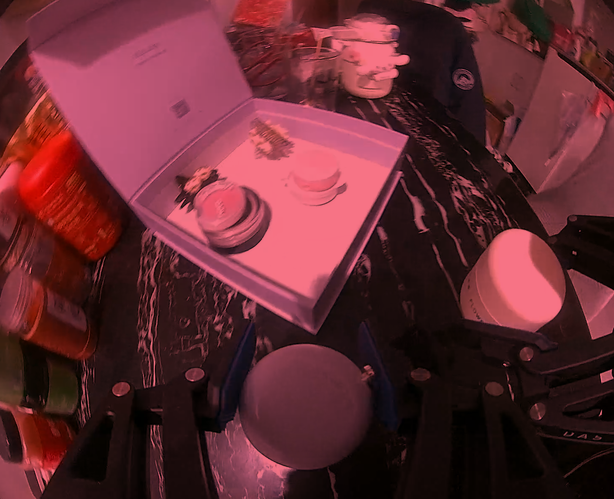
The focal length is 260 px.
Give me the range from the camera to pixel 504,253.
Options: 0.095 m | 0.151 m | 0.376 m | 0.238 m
0.095 m
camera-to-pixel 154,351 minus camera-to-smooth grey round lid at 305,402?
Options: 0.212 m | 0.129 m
0.129 m
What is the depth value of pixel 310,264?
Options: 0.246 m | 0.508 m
0.246 m
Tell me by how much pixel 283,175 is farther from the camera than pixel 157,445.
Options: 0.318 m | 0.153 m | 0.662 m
0.153 m
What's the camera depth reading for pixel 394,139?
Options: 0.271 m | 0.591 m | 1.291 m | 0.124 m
0.271 m
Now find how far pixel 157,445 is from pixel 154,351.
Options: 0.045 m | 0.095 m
0.095 m
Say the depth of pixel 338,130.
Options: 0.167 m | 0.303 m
0.303 m
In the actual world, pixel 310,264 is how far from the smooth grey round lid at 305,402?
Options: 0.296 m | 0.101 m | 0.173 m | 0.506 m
0.173 m
